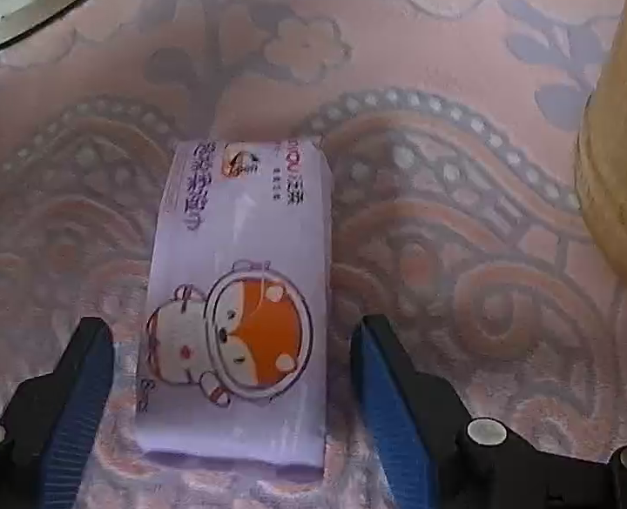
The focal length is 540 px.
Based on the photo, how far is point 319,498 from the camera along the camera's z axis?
0.112 m

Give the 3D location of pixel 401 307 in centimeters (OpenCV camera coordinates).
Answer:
(2.2, 1.3, 13.2)

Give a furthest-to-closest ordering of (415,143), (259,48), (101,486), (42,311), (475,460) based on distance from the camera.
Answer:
(259,48) > (415,143) > (42,311) > (101,486) > (475,460)

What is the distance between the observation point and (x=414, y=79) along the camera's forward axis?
6.63 inches

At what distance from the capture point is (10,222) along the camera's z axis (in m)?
0.151

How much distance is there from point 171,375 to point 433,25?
0.491 ft

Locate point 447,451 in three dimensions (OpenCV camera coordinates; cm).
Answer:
(2.2, 3.1, 8.0)

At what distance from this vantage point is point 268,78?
0.172 meters

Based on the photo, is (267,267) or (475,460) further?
(267,267)

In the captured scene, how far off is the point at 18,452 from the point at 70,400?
1.6cm

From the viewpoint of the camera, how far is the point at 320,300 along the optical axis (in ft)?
0.372

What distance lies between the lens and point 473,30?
0.587 ft

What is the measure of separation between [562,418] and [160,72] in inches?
6.56

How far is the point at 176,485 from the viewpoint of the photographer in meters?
0.114

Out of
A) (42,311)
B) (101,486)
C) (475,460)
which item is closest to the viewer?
(475,460)

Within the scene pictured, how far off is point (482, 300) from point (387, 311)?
0.025 m

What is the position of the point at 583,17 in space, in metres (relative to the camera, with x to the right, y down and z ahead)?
(0.113, -0.089, 0.181)

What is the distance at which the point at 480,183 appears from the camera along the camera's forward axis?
0.148 meters

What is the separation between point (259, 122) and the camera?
16.3 centimetres

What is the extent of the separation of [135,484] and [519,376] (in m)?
0.094

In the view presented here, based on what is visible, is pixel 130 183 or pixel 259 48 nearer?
pixel 130 183

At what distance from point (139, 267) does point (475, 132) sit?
106 millimetres
